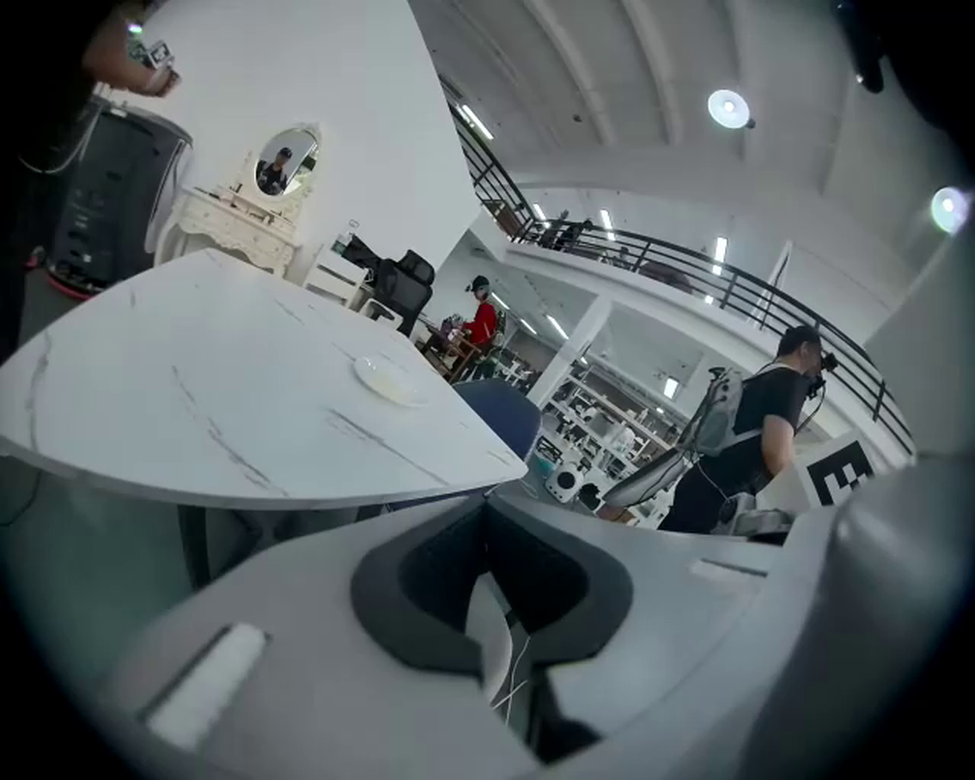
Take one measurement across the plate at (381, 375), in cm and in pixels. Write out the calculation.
Physical size ≈ 15.0 cm
Edge pixels: (357, 359), (425, 404)
Size in the image = √((425 − 357)² + (404 − 359)²) = 82 px
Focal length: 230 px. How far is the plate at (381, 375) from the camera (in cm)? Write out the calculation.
Depth = focal length × physical size / size in the image = 230 × 15.0 / 82 = 42.1 cm
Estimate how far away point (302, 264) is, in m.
1.370
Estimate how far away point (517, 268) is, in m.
4.015
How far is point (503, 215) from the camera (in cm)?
388.3
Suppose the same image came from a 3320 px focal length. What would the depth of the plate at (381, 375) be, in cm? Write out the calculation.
Depth = focal length × physical size / size in the image = 3320 × 15.0 / 82 = 607.3 cm
